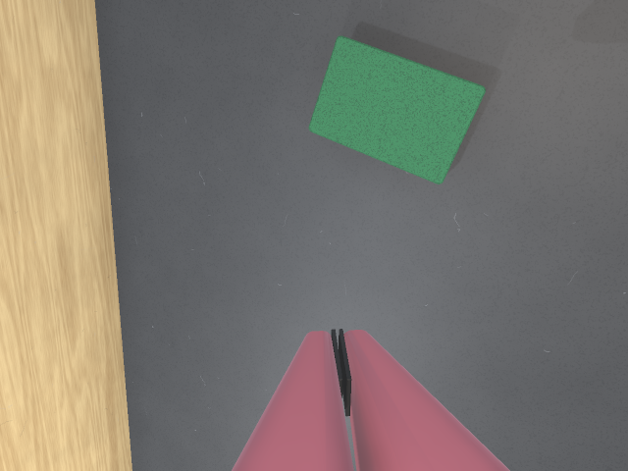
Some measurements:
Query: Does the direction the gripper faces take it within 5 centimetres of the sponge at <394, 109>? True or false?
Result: False.
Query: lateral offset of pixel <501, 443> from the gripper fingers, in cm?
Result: Right by 17.4 centimetres.
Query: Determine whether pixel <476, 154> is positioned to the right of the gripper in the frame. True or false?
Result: True.
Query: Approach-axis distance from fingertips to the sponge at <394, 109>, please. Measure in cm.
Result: 22.5 centimetres.
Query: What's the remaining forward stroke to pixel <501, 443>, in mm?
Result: 188 millimetres.
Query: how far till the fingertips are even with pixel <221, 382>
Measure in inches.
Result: 11.9 inches.
